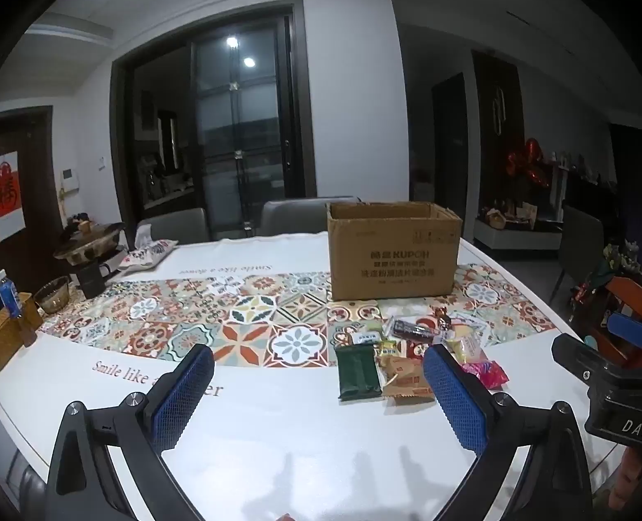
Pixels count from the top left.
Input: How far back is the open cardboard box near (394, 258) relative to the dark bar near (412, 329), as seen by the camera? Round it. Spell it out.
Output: three inches
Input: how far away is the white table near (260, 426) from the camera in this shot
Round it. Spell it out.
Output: nine inches
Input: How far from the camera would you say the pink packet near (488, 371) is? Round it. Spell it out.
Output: nine inches
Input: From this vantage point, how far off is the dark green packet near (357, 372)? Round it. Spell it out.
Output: eleven inches
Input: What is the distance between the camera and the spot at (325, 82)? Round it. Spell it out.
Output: fifty inches
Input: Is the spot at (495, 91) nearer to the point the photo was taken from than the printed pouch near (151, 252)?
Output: no
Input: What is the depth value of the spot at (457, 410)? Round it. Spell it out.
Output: three inches
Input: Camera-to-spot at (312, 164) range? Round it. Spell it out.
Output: fifty-eight inches
